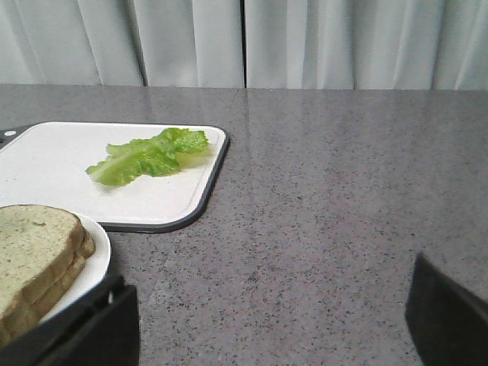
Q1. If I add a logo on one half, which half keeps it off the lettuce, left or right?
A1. right

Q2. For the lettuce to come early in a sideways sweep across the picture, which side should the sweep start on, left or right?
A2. left

